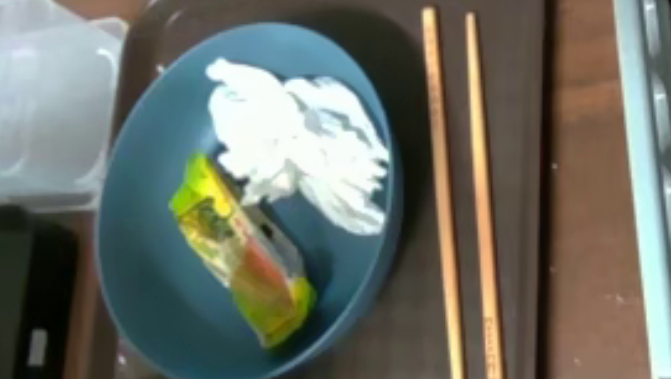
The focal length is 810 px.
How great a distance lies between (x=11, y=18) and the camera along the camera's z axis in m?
0.50

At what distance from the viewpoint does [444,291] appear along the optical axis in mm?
410

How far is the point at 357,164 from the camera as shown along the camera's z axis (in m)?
0.44

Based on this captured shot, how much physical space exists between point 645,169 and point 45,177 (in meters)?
0.39

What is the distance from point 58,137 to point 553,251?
32.6 cm

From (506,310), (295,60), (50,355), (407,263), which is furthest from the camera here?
(50,355)

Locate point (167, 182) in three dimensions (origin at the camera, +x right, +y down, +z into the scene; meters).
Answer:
(-0.103, -0.004, 0.511)

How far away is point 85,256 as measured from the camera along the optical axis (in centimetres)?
56.3

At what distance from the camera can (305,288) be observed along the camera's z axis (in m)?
0.44

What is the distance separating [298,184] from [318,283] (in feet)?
0.19

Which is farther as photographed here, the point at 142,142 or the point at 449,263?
the point at 142,142

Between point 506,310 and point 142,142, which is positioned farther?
point 142,142

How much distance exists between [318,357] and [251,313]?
4.6 cm

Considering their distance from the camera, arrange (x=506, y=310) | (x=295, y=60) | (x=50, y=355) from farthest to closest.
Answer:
1. (x=50, y=355)
2. (x=295, y=60)
3. (x=506, y=310)

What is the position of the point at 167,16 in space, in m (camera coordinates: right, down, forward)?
(-0.113, -0.118, 0.571)

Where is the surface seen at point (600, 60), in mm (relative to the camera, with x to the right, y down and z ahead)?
(134, -65, 399)

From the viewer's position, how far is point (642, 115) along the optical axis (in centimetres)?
28.1

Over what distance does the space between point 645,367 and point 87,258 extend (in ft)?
1.23

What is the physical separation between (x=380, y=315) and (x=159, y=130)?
18.2cm

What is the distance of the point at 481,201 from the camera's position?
0.41 m

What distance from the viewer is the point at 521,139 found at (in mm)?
407

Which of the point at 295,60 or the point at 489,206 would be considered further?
the point at 295,60

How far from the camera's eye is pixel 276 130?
46.7cm
